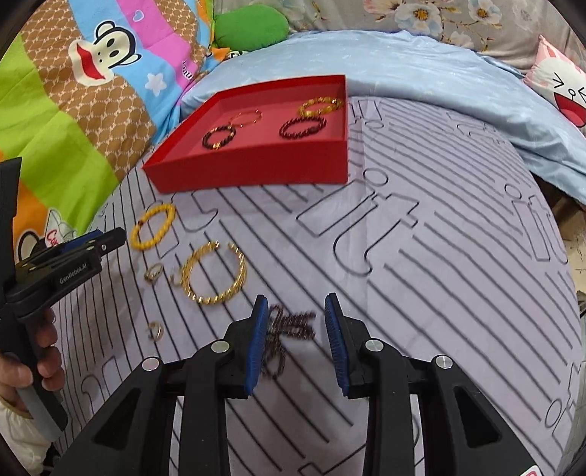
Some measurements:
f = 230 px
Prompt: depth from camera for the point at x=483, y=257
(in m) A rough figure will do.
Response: 0.15

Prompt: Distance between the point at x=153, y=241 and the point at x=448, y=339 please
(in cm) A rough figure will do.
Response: 28

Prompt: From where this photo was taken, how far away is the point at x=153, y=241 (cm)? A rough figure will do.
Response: 22

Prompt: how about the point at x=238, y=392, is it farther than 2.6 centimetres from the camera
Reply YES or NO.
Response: YES

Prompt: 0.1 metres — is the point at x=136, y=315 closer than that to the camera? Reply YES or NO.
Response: NO

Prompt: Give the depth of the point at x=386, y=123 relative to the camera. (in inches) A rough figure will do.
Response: 11

